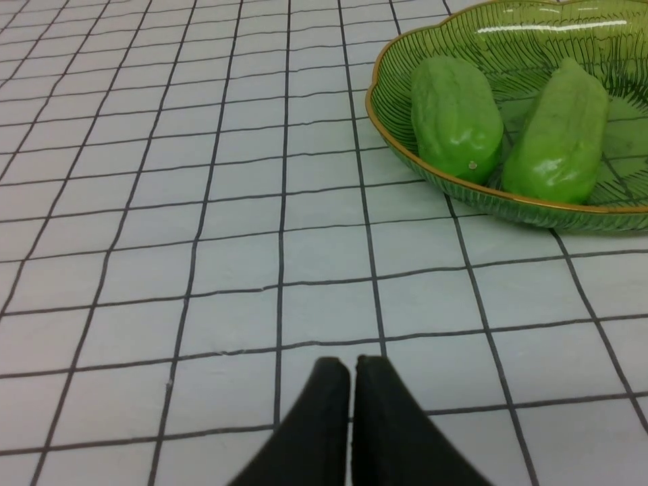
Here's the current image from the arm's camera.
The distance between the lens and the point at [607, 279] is 30 centimetres.
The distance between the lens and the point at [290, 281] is 32 centimetres.
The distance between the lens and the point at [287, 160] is 40 centimetres.
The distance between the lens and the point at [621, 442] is 23 centimetres.
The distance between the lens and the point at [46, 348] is 30 centimetres.
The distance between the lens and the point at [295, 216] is 36 centimetres.
